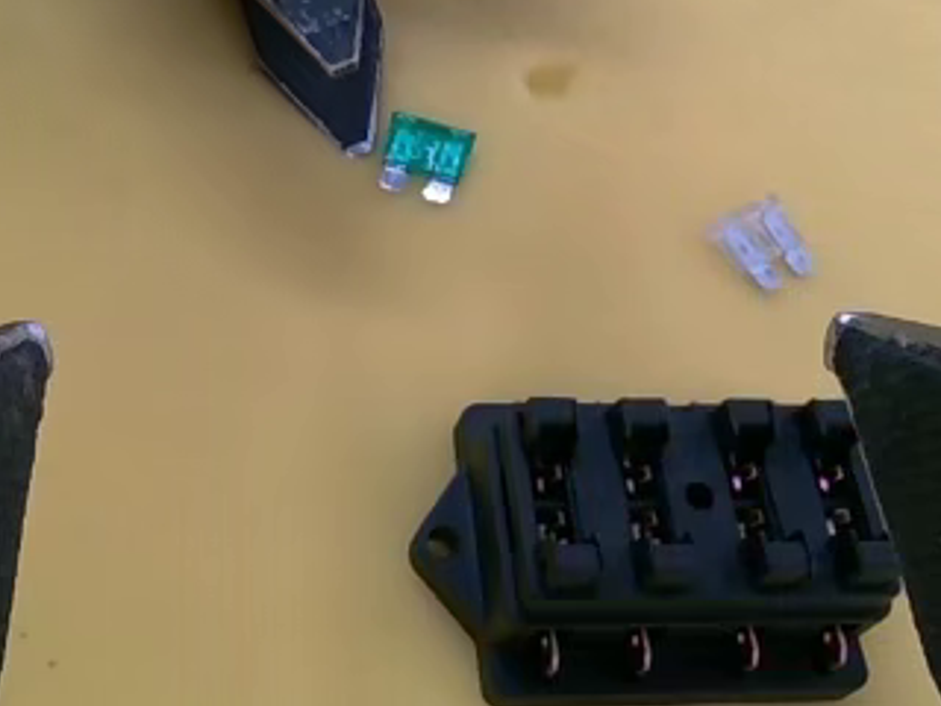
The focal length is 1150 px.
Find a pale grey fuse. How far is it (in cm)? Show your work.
Pixel: (760, 242)
Opposite edges: (743, 210), (781, 286)
Size in pixels = sqrt((781 - 743)^2 + (286 - 210)^2) = 85 px
Physical size: about 1.9 cm
Depth = focal length * physical size / size in pixels = 1150 * 1.9 / 85 = 25.7 cm
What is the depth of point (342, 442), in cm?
21.0
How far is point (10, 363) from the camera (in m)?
0.094
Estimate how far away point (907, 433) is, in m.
0.092
